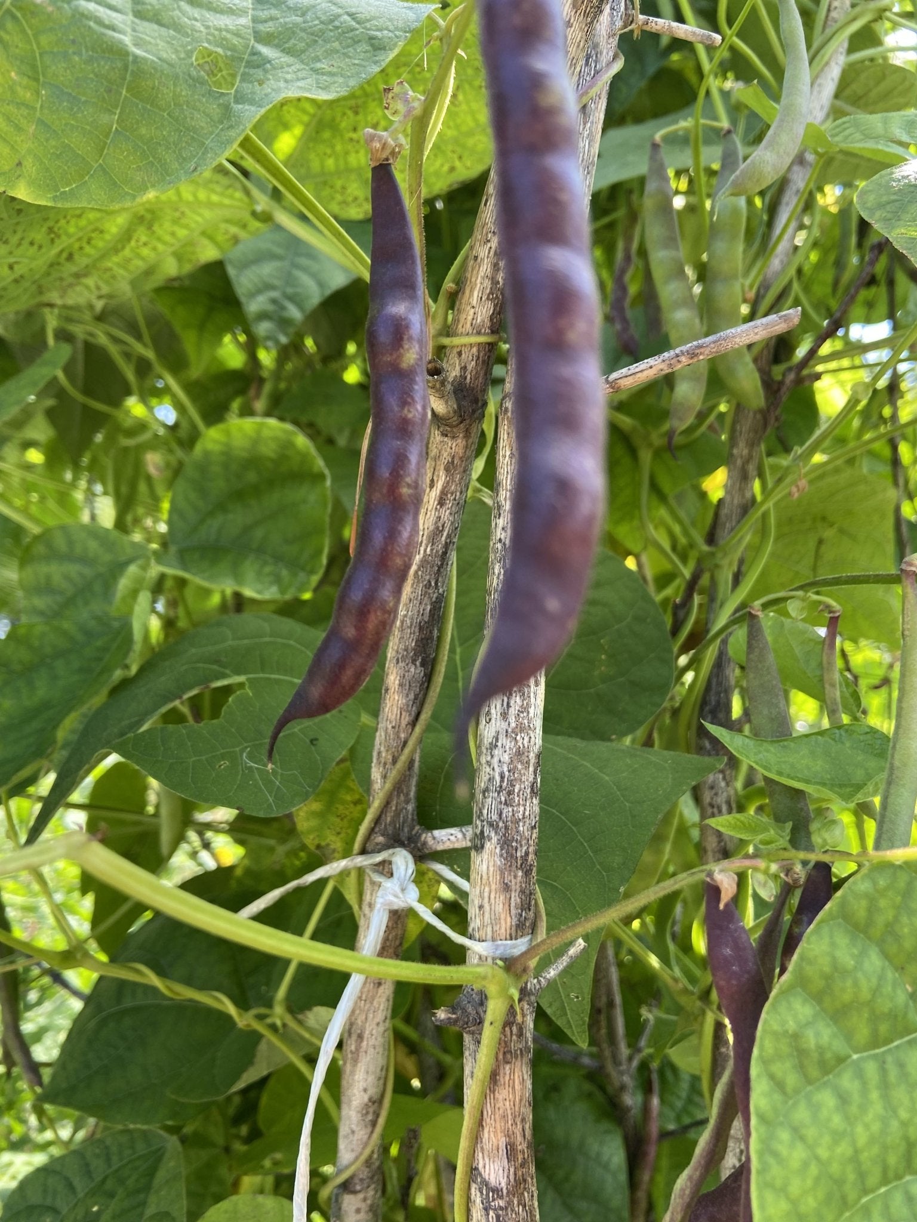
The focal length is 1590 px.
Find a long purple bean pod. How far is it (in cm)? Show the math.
Pixel: (385, 461)
Endpoints: (332, 710), (395, 153)
Size in pixels = √((395 - 332)² + (710 - 153)²) = 561 px
Physical size ≈ 12.9 cm
Depth = focal length · physical size / size in pixels = 1590 · 12.9 / 561 = 36.6 cm
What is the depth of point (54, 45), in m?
0.42
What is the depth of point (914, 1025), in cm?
39.7
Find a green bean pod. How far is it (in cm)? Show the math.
Pixel: (673, 287)
Endpoints: (653, 141), (690, 422)
Size in pixels = √((690 - 653)² + (422 - 141)²) = 283 px
Physical size ≈ 9.6 cm
Depth = focal length · physical size / size in pixels = 1590 · 9.6 / 283 = 53.9 cm
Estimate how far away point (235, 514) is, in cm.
60.7
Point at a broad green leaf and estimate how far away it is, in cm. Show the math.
Pixel: (220, 667)
Endpoints: (79, 733), (354, 709)
Size in pixels = √((354 - 79)² + (733 - 709)²) = 276 px
Physical size ≈ 9.0 cm
Depth = focal length · physical size / size in pixels = 1590 · 9.0 / 276 = 51.8 cm
